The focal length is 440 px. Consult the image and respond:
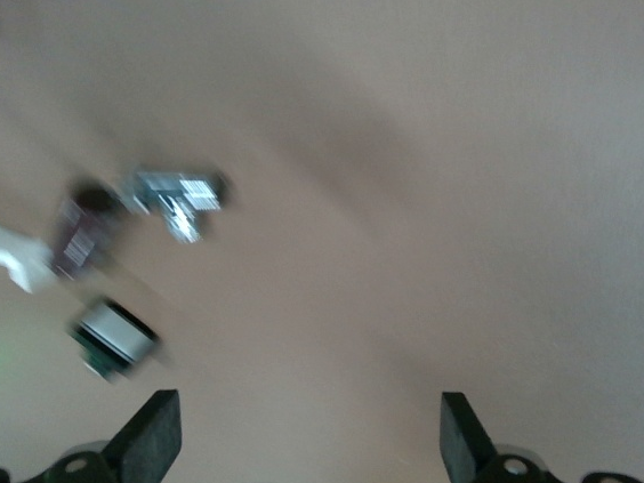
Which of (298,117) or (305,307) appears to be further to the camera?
(305,307)

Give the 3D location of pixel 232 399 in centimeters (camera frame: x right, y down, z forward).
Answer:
(-6.8, 12.0, 33.7)

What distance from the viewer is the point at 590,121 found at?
0.641ft

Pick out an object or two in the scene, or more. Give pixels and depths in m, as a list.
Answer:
- brown block [83, 231]: 0.269 m
- white curved strip [2, 250]: 0.308 m

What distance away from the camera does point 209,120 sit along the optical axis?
9.73 inches

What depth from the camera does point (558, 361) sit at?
249 mm

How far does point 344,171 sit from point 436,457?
213 mm

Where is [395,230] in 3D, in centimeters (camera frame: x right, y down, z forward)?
(4.1, -0.6, 24.3)

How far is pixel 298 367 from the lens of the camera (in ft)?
1.000

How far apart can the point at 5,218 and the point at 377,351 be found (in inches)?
10.99

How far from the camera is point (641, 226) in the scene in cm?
20.7

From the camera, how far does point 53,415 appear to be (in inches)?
16.26

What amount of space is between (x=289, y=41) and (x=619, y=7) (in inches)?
5.64

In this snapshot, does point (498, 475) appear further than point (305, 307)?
No

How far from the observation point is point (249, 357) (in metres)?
0.314

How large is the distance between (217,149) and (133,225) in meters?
0.087

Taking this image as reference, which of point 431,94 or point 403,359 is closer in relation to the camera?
point 431,94

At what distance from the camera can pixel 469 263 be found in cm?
23.9
